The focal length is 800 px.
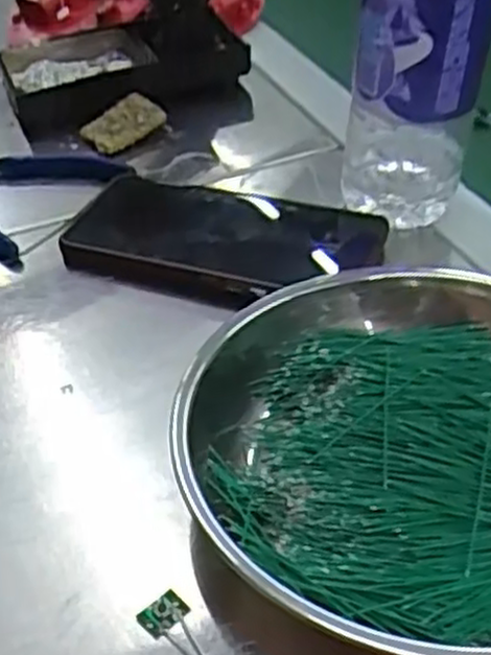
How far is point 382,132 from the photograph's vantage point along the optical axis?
1.539ft

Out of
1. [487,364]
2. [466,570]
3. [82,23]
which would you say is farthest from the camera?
[82,23]

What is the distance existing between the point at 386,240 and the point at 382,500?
205mm

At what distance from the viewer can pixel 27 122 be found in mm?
562

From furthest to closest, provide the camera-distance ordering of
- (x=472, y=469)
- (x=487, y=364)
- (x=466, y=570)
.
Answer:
(x=487, y=364) > (x=472, y=469) > (x=466, y=570)

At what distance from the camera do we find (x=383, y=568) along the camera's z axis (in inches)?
10.52

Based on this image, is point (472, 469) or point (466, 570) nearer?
point (466, 570)

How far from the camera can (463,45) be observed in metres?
0.408

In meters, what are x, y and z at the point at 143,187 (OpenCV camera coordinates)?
(-0.061, -0.080, 0.482)

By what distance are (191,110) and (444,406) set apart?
13.73 inches

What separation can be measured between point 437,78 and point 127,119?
21.5cm

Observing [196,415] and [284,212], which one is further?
[284,212]

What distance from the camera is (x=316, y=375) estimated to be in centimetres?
34.6

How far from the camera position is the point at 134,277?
425mm

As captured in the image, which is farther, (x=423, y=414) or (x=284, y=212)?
(x=284, y=212)

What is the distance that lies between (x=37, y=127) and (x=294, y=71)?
0.253 meters

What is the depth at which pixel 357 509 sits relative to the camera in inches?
11.12

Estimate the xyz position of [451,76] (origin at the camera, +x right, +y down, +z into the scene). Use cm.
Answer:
(9.7, -11.6, 41.3)

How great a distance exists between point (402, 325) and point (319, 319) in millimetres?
37

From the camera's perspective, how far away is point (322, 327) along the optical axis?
37.3cm

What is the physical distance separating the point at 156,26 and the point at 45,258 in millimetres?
258

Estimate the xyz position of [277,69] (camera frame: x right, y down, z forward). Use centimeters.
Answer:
(2.4, -20.6, 69.6)

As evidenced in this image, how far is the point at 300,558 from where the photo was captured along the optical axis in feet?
0.898
